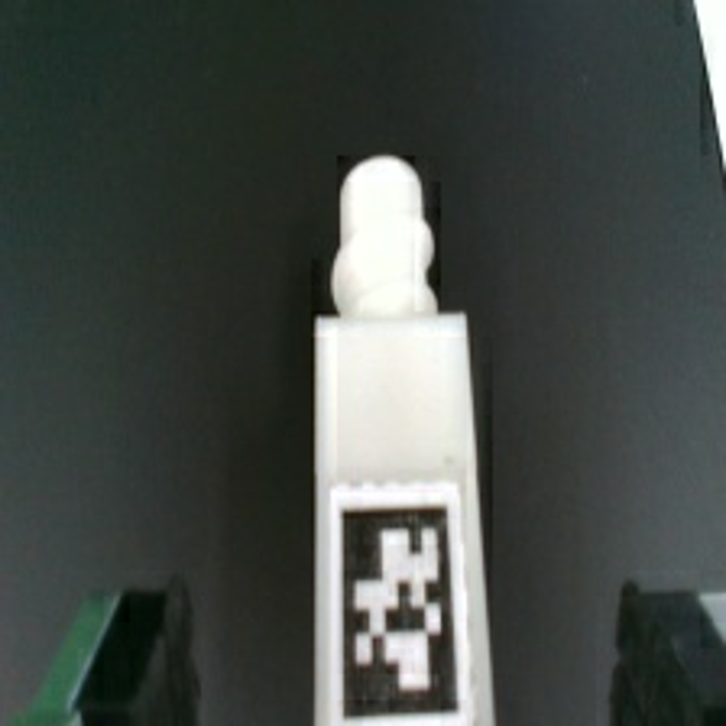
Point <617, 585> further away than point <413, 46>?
No

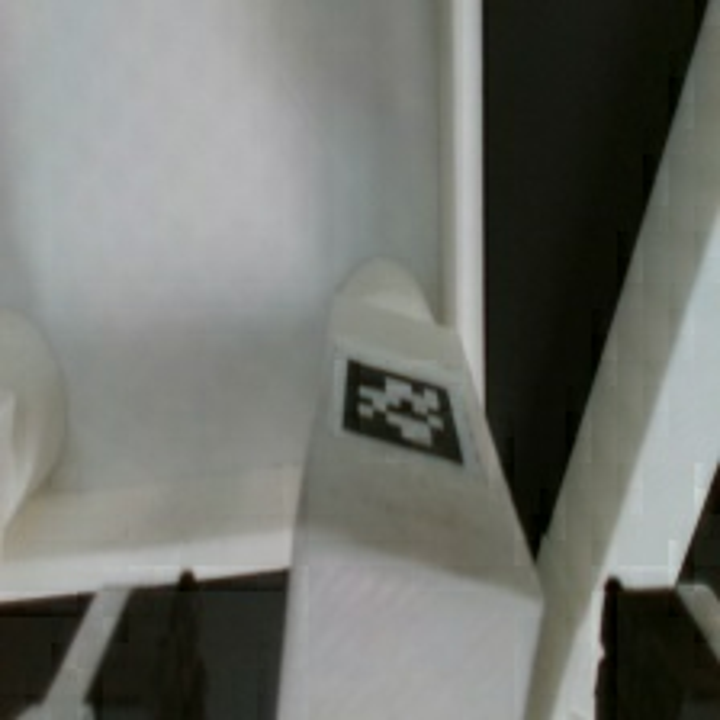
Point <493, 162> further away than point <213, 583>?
No

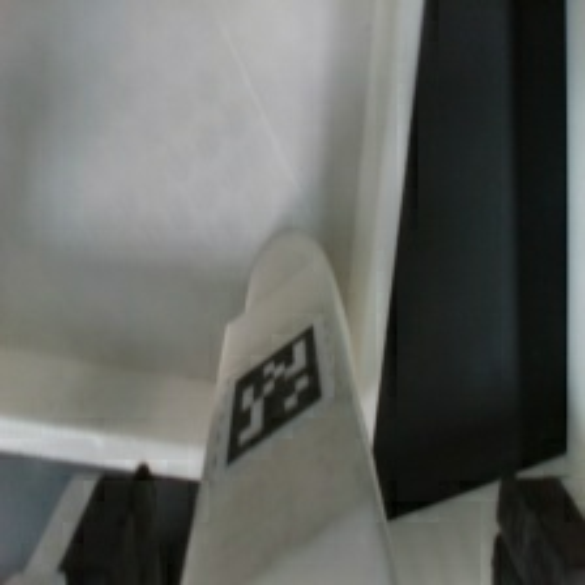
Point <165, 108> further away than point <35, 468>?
No

